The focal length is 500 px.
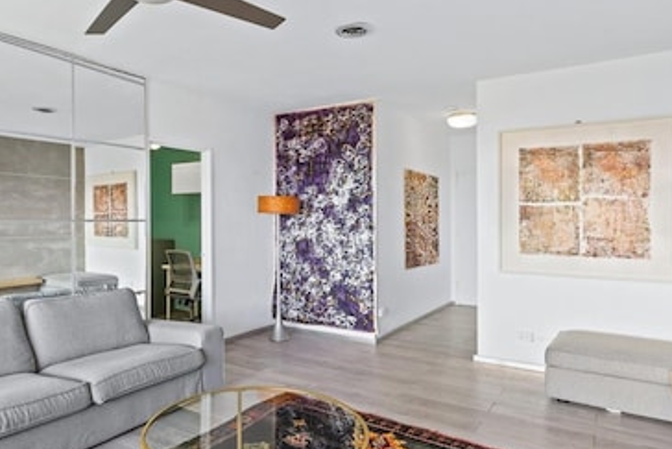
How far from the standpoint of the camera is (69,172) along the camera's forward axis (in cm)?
372

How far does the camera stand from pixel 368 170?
554 centimetres

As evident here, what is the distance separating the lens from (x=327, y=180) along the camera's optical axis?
5763 mm

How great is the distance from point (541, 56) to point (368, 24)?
157cm

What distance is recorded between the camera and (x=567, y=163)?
439 cm

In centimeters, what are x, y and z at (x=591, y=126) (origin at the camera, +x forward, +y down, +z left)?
(431, -78, -201)

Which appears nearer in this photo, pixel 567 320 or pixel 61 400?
pixel 61 400

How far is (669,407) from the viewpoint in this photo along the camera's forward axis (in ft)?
11.2

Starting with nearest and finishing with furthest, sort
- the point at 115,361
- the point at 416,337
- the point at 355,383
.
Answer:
the point at 115,361 < the point at 355,383 < the point at 416,337

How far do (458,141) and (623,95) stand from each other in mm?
3832

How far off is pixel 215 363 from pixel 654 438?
281 centimetres

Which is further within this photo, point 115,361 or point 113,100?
point 113,100

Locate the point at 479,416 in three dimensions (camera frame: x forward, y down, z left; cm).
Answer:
(348, 128, -93)

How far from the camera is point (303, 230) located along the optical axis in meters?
5.91

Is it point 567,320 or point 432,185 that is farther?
point 432,185

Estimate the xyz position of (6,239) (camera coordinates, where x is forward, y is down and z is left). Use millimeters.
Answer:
(3358, 107, 2365)

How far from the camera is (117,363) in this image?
2.96 meters

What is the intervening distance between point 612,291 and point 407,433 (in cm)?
221

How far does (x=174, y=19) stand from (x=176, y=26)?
4.6 inches

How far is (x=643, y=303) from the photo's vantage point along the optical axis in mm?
4179

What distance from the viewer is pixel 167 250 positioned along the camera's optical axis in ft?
22.2

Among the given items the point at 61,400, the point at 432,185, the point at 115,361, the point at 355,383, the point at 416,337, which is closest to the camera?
the point at 61,400

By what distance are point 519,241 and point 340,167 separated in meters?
2.04
